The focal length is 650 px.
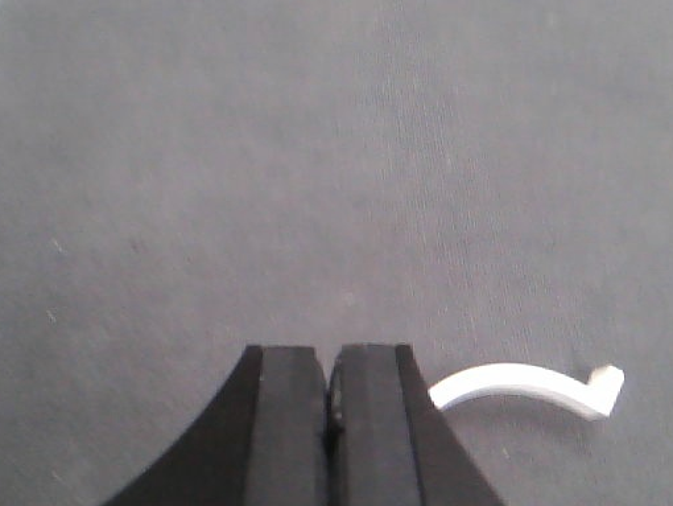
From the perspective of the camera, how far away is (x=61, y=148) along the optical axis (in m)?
0.411

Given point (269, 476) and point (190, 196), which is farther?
point (190, 196)

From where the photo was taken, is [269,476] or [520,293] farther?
[520,293]

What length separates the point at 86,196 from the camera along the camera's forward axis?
15.66 inches

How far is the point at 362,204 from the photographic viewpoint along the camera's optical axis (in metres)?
0.417

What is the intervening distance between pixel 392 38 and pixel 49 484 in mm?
370

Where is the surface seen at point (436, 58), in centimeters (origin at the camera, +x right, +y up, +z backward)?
(7.5, 14.6, -48.7)

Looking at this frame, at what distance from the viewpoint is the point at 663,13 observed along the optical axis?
0.542 m

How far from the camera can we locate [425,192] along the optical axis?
428 millimetres

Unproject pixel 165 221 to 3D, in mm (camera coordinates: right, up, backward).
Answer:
(-104, 19, -395)

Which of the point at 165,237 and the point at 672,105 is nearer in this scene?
the point at 165,237

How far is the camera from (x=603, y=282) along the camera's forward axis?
413 mm

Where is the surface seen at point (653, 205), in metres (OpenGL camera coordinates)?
(0.212, 0.032, -0.446)

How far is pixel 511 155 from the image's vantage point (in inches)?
17.76

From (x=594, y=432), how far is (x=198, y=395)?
0.702 ft

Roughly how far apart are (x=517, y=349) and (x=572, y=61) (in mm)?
246

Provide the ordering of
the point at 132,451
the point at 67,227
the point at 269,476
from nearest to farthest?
1. the point at 269,476
2. the point at 132,451
3. the point at 67,227

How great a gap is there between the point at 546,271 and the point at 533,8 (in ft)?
0.792

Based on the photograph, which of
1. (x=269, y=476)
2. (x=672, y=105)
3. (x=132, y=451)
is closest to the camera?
(x=269, y=476)

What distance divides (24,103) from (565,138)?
372mm

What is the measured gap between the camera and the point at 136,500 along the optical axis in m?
0.074

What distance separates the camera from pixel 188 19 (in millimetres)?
476

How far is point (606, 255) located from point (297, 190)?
7.86 inches
